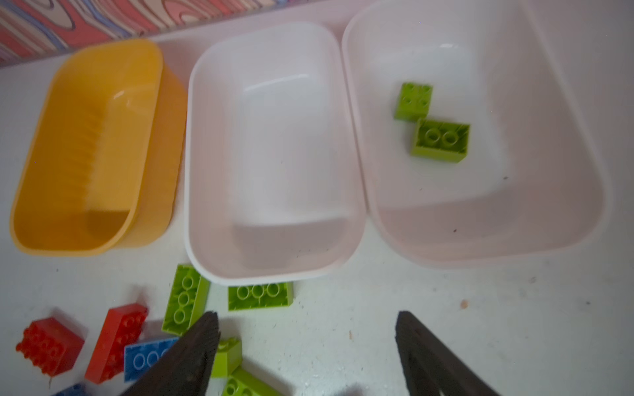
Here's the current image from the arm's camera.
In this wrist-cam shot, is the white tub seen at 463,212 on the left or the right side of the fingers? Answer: Right.
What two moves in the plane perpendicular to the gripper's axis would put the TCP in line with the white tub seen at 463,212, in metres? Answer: Right by 0.162 metres / down by 0.026 metres.
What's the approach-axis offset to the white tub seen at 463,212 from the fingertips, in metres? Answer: 0.129 metres.
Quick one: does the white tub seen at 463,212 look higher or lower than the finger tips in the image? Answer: Higher.
